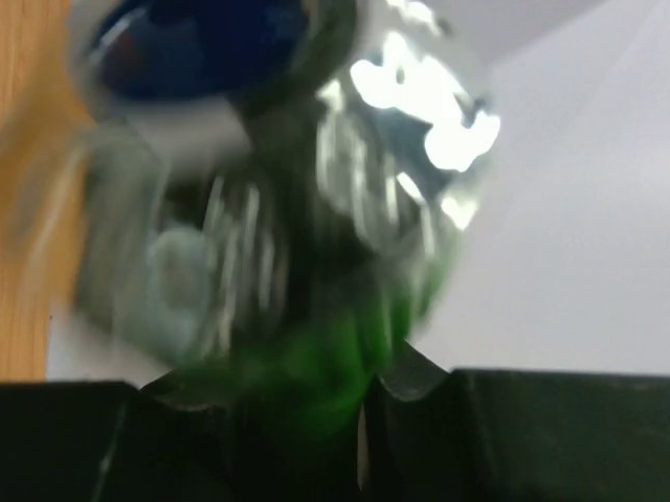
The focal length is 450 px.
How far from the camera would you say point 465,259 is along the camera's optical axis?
0.655 metres

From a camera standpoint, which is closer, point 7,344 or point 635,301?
point 7,344

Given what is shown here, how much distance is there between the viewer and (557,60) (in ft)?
2.235

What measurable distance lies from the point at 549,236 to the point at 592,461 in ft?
2.282

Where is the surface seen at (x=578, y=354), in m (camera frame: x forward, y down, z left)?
(0.653, 0.146, -0.345)

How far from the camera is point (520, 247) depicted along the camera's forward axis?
2.165 feet

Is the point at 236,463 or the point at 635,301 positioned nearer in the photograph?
the point at 236,463

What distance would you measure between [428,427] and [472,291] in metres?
0.635

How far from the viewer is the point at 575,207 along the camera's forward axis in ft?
2.187

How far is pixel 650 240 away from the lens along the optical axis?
66.7 centimetres

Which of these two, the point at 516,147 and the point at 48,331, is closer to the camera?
the point at 48,331

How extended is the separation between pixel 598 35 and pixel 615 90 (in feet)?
0.290

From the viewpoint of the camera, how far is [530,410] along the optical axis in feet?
0.110

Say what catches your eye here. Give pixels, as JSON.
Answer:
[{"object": "green faucet", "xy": [333, 356]}]

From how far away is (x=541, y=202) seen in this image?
0.665m

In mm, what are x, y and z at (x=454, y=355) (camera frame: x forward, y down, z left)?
(647, 148, -169)

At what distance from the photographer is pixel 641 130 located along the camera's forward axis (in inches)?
26.71

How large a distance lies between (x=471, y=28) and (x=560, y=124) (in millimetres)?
195
